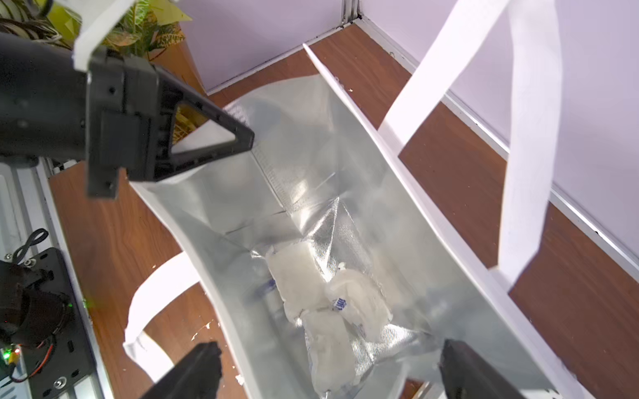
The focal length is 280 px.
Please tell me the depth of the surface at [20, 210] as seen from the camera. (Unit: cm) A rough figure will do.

47 cm.

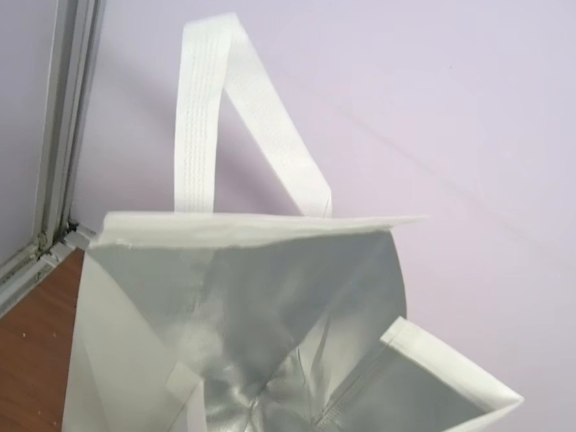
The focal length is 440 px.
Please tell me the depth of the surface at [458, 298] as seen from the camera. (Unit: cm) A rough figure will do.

51 cm.

